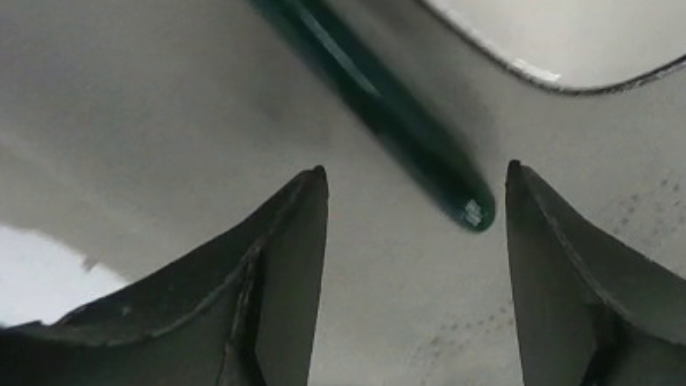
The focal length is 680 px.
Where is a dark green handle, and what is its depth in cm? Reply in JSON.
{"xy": [301, 16], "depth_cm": 13.7}
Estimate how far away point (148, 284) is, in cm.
8.5
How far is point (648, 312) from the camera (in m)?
0.071
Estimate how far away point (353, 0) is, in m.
0.140
